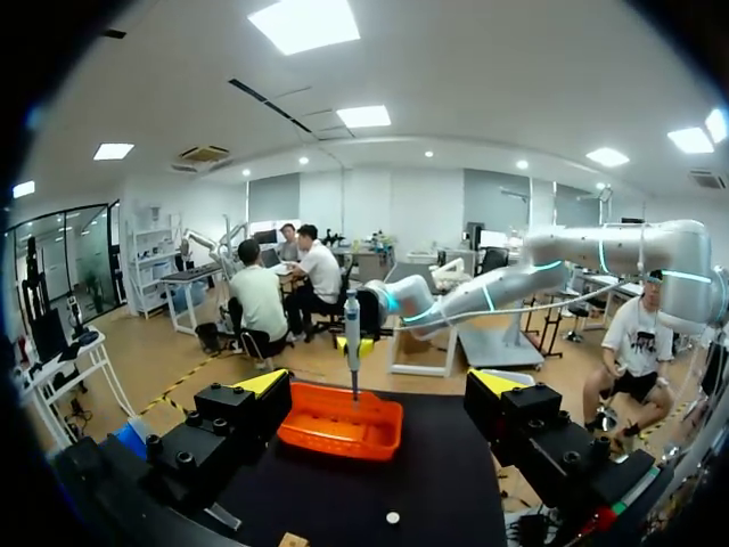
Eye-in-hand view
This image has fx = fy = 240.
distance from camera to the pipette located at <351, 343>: 41 cm
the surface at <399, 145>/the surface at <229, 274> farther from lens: the surface at <399, 145>
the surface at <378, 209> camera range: 491 cm
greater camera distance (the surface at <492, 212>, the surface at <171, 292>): the surface at <492, 212>
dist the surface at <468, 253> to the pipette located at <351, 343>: 437 cm
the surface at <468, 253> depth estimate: 432 cm
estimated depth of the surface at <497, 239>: 445 cm
